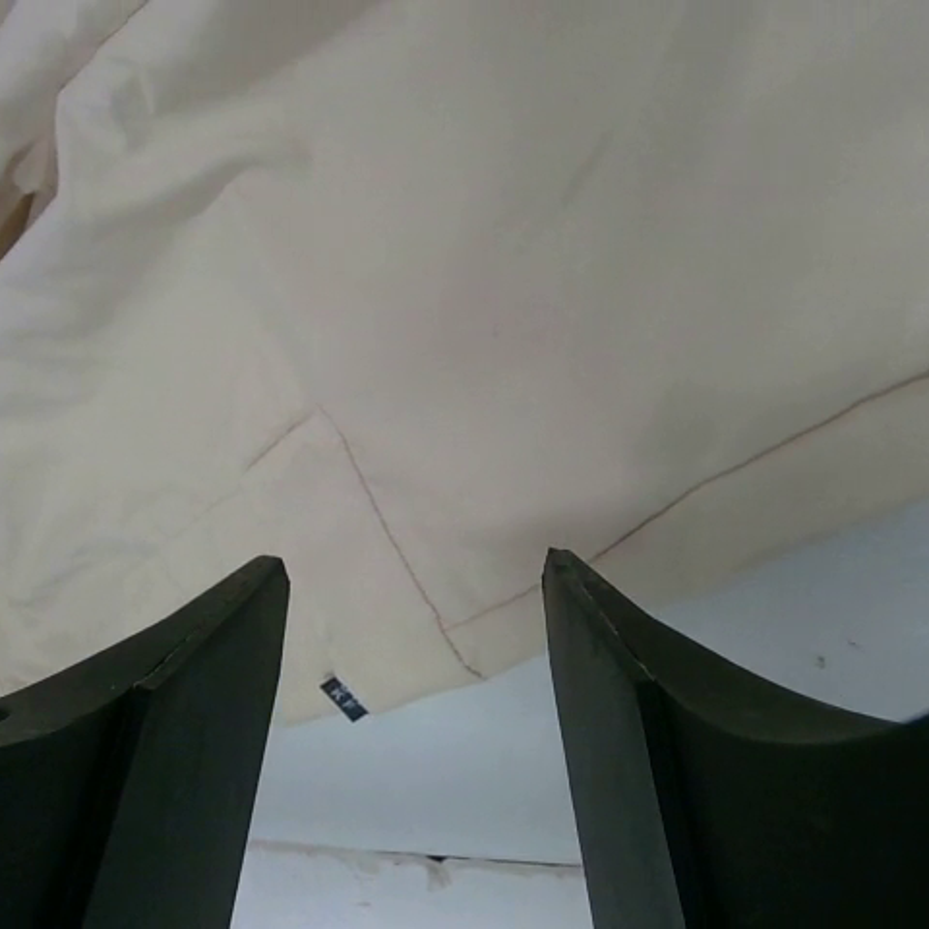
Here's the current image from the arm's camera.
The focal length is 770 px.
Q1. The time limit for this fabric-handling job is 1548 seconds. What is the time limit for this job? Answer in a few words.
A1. 1548 seconds

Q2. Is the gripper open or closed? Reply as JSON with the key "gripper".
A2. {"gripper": "open"}

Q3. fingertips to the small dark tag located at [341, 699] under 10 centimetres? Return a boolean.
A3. False

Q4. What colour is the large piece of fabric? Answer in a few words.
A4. Cream or off-white

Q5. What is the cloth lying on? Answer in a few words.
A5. A white surface

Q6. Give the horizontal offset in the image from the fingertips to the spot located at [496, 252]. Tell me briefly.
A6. Just about 2.2 centimetres to the right.

